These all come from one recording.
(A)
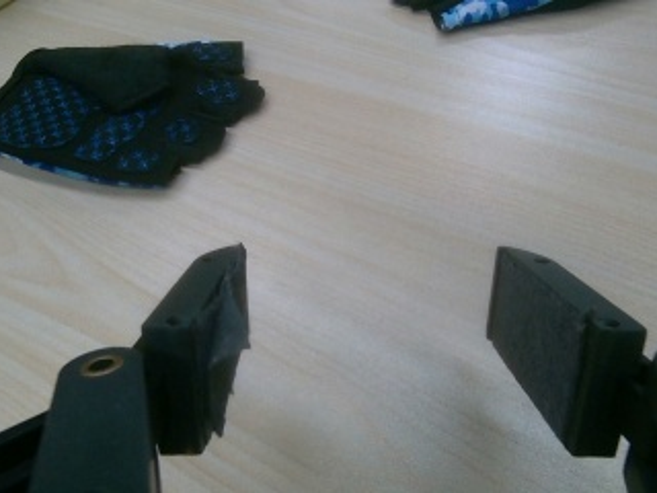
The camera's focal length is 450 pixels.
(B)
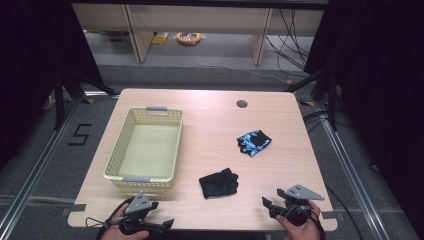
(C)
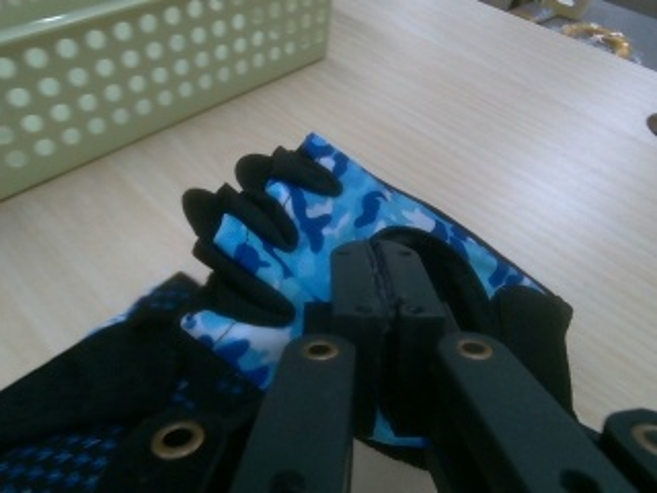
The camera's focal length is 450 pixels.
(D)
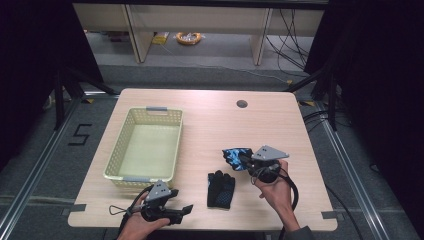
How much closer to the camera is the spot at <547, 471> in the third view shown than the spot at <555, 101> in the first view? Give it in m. 0.128
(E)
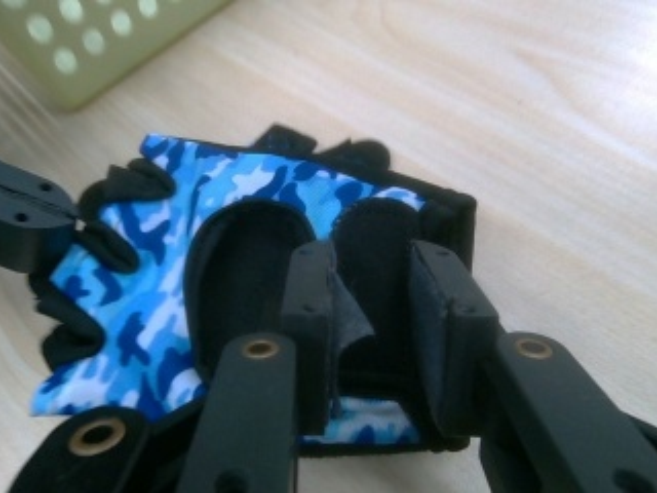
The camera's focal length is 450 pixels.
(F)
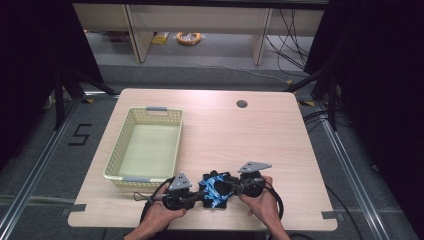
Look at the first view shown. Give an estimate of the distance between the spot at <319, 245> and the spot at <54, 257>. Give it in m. 0.101
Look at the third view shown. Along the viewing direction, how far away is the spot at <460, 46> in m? 0.385
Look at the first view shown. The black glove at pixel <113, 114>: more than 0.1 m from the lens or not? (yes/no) yes
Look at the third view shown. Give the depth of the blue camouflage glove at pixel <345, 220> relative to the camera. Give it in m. 0.147
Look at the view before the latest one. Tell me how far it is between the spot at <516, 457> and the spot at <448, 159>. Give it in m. 0.117
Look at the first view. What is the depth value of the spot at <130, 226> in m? 0.170
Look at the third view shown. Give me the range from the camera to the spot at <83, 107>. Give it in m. 0.242
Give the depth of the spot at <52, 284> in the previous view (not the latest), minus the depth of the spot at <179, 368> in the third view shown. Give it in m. -0.051
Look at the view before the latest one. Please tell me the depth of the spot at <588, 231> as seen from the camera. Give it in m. 0.137
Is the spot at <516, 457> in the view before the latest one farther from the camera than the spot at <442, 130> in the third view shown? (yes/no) no
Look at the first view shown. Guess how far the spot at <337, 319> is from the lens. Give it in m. 0.137
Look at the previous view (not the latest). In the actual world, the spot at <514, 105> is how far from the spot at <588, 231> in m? 0.057
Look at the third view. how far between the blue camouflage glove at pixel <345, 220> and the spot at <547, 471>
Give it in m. 0.106
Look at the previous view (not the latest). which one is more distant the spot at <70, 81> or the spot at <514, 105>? spot at <70, 81>
